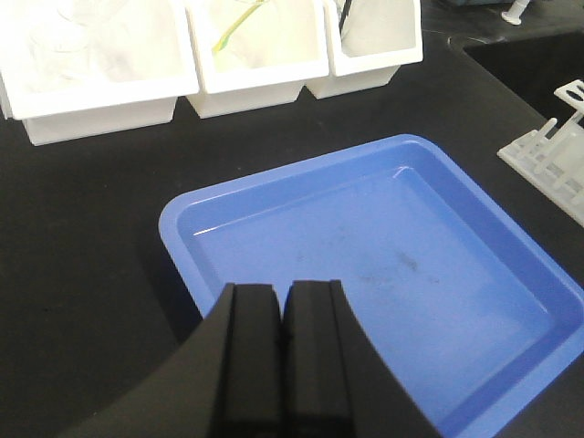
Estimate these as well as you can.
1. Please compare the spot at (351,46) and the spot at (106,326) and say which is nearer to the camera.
the spot at (106,326)
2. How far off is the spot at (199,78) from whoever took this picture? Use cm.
43.0 centimeters
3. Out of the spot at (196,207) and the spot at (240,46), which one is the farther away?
the spot at (240,46)
